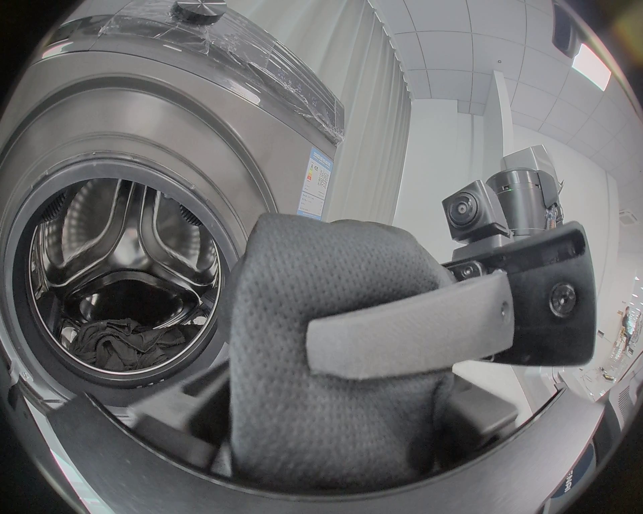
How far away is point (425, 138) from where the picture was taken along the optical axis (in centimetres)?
183.4

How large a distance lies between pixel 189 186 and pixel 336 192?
1036 millimetres

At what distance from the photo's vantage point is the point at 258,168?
7.48 inches

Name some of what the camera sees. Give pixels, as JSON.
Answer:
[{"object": "perforated cloth", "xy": [275, 341]}]

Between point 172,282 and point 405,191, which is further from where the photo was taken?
point 405,191

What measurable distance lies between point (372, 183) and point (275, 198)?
4.763 feet

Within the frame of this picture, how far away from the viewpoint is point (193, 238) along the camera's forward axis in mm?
415

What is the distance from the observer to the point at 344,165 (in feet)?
3.459

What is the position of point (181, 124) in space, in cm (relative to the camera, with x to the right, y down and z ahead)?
(-12.9, -12.3, 10.9)

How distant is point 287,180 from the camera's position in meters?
0.230

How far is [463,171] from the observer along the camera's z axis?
1.689m

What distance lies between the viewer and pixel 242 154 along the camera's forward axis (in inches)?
6.62

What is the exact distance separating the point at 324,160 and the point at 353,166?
101.1 cm

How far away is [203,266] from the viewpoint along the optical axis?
1.487 feet

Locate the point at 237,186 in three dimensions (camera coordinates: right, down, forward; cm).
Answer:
(-9.5, -8.1, 18.1)

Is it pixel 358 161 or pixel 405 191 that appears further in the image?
pixel 405 191

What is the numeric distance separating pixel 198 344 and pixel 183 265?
0.258 m

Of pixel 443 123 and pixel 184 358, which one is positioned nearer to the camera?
pixel 184 358
